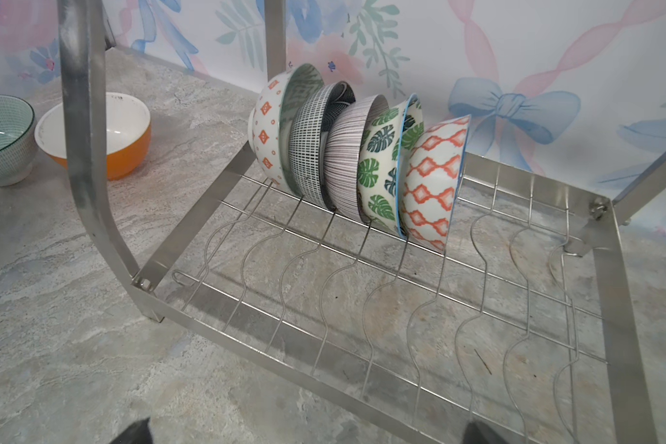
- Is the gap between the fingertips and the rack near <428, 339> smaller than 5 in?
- no
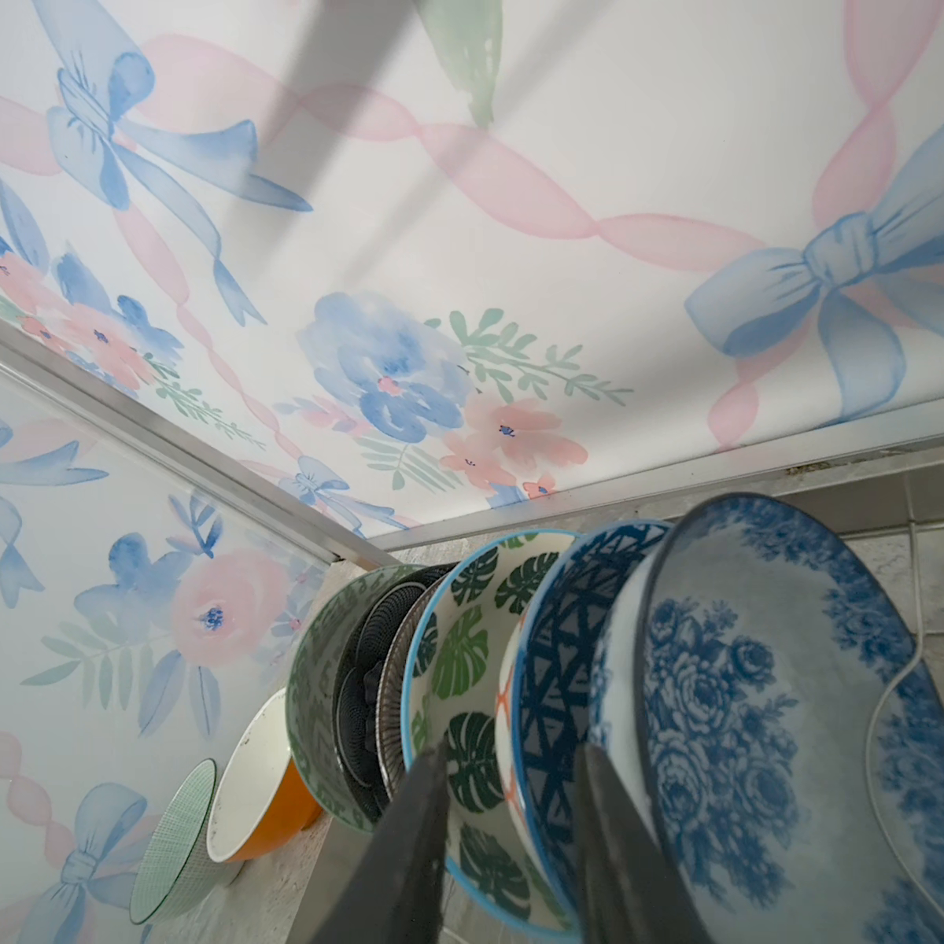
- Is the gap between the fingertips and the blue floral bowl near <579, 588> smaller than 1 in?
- no
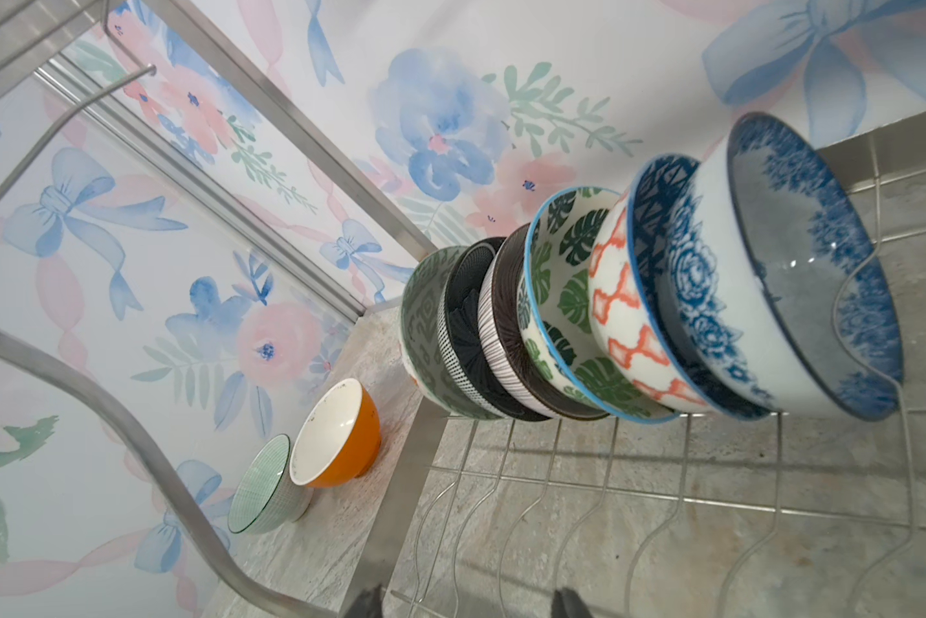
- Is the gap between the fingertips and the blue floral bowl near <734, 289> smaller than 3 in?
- no
